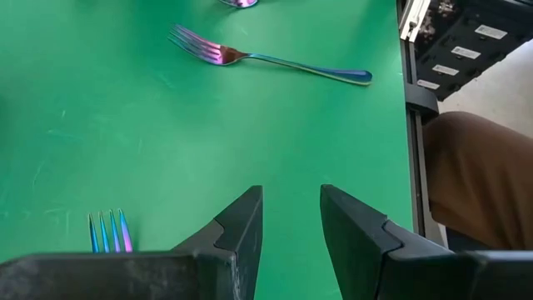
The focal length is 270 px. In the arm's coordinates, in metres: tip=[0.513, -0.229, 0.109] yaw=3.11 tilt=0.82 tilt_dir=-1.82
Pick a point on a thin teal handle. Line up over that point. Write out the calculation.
Thin teal handle: at (354, 76)
Going straight down, the gripper lands at: (250, 239)
Error right in the picture ≈ 0.103 m
Error up in the picture ≈ 0.165 m
Picture right, in the arm's axes = (cos(yaw), sin(yaw)) = (cos(3.11), sin(3.11)) = (-1.000, 0.032)
Picture up, in the arm's axes = (-sin(yaw), cos(yaw)) = (-0.032, -1.000)
Move = error right × picture right + error up × picture up = 0.103 × (-1.000, 0.032) + 0.165 × (-0.032, -1.000) = (-0.108, -0.162) m
New position = tip + move = (0.513, -0.229) + (-0.108, -0.162) = (0.405, -0.391) m
Distance to move = √((-0.108)² + (-0.162)²) = 0.195 m
Already lined up (within 0.02 m)? 0.195 ≥ 0.02, so no
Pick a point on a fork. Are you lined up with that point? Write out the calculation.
Fork: at (221, 55)
Going straight down, the gripper lands at: (250, 239)
Error right in the picture ≈ -0.036 m
Error up in the picture ≈ 0.168 m
Picture right, in the arm's axes = (cos(yaw), sin(yaw)) = (cos(3.11), sin(3.11)) = (-1.000, 0.032)
Picture up, in the arm's axes = (-sin(yaw), cos(yaw)) = (-0.032, -1.000)
Move = error right × picture right + error up × picture up = -0.036 × (-1.000, 0.032) + 0.168 × (-0.032, -1.000) = (0.031, -0.169) m
New position = tip + move = (0.513, -0.229) + (0.031, -0.169) = (0.544, -0.398) m
Distance to move = √(0.031² + (-0.169)²) = 0.172 m
Lined up (within 0.02 m)? 0.172 ≥ 0.02, so no
